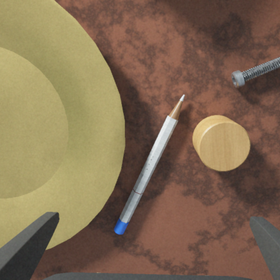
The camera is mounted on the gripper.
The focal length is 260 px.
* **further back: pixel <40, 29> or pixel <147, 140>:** Pixel <147, 140>
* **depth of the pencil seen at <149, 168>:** 21cm
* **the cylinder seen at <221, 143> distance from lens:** 18cm
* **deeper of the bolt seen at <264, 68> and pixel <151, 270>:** Pixel <151, 270>
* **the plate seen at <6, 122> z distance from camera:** 21cm
